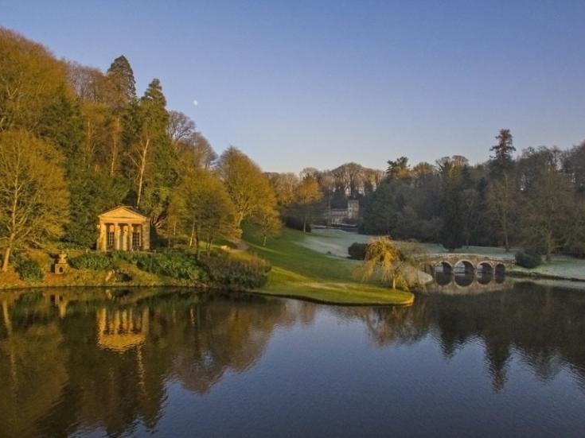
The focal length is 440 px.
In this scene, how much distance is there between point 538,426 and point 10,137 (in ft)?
123

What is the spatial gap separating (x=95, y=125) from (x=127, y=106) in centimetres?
572

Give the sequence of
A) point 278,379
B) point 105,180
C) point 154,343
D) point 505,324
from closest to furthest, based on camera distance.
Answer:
point 278,379 → point 154,343 → point 505,324 → point 105,180

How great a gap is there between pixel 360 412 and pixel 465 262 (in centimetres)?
4313

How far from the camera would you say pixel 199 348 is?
21246mm

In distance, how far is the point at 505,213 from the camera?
206 ft

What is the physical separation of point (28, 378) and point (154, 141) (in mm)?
33233

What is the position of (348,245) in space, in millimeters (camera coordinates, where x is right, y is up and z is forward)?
(8953, -4194, 69463)

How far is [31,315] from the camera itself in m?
27.3

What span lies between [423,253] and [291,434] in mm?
26680

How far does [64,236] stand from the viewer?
39091mm

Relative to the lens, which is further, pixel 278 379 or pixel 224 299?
pixel 224 299

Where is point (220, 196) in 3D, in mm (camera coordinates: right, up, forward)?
(-7083, 2200, 43995)

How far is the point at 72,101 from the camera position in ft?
136

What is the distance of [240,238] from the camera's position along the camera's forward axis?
5661 centimetres

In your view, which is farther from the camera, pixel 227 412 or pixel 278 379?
pixel 278 379

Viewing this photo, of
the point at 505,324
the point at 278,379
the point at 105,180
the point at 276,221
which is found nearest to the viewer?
the point at 278,379

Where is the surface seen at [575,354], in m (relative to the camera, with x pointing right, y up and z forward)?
(13.96, -6.71, 20.64)

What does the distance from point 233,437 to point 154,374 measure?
6.19m

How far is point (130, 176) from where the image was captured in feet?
160

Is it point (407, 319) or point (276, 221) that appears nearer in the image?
point (407, 319)

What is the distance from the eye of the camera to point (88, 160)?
45.0m

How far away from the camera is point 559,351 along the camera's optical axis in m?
21.1
